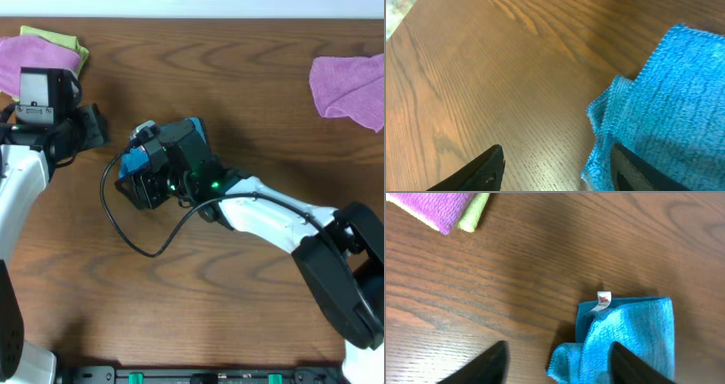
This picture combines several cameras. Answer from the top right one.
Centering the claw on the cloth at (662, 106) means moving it 6.6 centimeters to the right and 2.1 centimeters up.
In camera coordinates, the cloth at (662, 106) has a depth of 10.4 centimeters.
